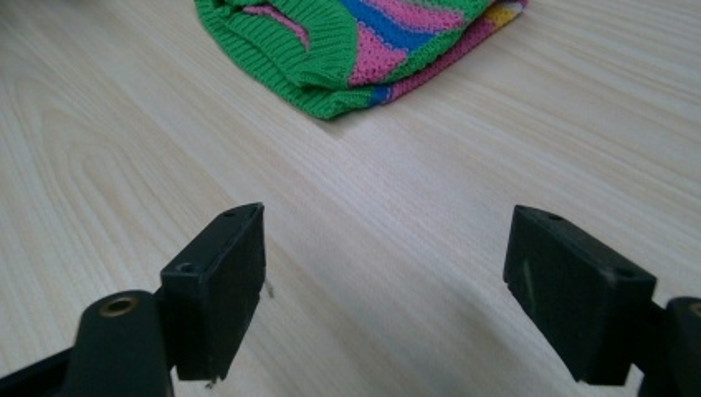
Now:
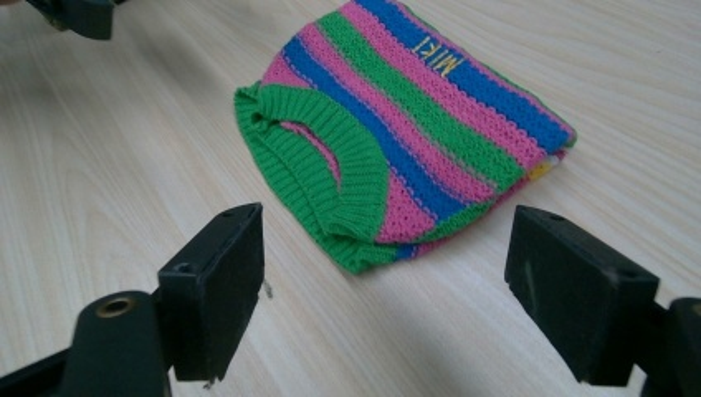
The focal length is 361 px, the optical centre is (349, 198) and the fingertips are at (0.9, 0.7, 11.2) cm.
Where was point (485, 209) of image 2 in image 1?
[454, 37]
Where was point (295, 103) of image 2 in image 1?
out of view
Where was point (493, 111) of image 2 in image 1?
out of view
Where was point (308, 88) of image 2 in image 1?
out of view
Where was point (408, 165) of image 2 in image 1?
[375, 17]
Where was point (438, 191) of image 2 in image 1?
[407, 33]
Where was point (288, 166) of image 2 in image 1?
[255, 43]
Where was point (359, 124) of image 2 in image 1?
out of view
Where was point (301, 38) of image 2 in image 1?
out of view
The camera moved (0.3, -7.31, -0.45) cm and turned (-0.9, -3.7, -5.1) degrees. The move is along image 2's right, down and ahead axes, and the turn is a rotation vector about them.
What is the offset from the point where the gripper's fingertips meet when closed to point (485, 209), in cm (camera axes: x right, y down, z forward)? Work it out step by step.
In image 1: (454, 37)
Lens distortion: small
With the camera's turn undone = (454, 37) rotated by (0.9, 3.7, 5.1) degrees = (495, 38)
Parallax in y = 38 − 209 = -171 px
Pixels from centre = 38 − 198 = -160 px
Depth = (focal length × move down − pixels from centre × move ahead) ÷ parallax = (361 × (-7.31) − (-160) × (-0.45)) ÷ (-171) = (-2638.91 − 72) ÷ (-171) = -2710.91 ÷ (-171) = 15.9 cm
Right of the camera = (x − centre x) × depth ÷ focal length = (485 − 349) × 15.9 ÷ 361 = 6.0 cm
Down from the camera = (y − centre y) × depth ÷ focal length = (209 − 198) × 15.9 ÷ 361 = 0.5 cm
From the fingertips = (right, down, depth) − fingertips = (6.0, 0.5, 15.9) − (0.9, 0.7, 11.2) = (5.1, -0.2, 4.7) cm
Between the fingers? no
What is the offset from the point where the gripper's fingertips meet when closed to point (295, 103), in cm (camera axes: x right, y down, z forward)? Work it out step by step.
In image 1: out of view, so can't triangulate
Depth by eye ≈ 21.0 cm
Right of the camera = (x − centre x) × depth ÷ focal length = (295 − 349) × 21.0 ÷ 361 = -3.1 cm
Down from the camera = (y − centre y) × depth ÷ focal length = (103 − 198) × 21.0 ÷ 361 = -5.5 cm
From the fingertips = (right, down, depth) − fingertips = (-3.1, -5.5, 21.0) − (0.9, 0.7, 11.2) = (-4.0, -6.2, 9.8) cm
Between the fingers? no
